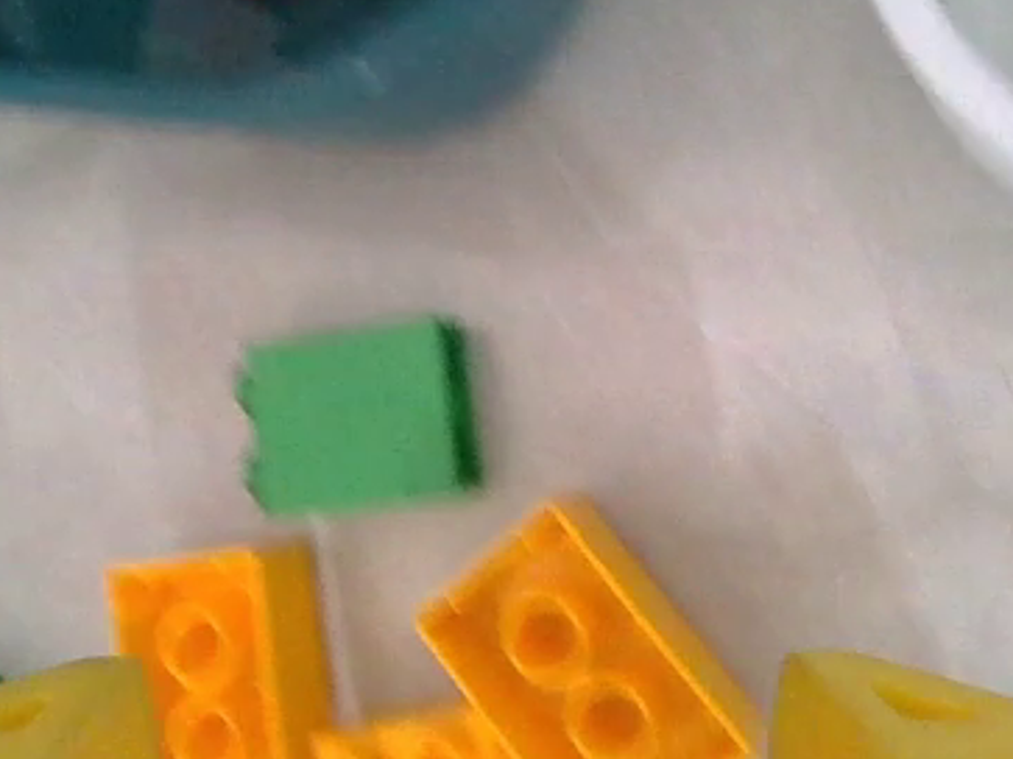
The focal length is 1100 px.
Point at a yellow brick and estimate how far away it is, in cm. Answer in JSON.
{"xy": [618, 715], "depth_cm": 16.9}
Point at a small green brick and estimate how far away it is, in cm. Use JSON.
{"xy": [358, 408], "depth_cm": 19.4}
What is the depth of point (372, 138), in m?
0.20
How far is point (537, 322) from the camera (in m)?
0.20
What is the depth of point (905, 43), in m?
0.12
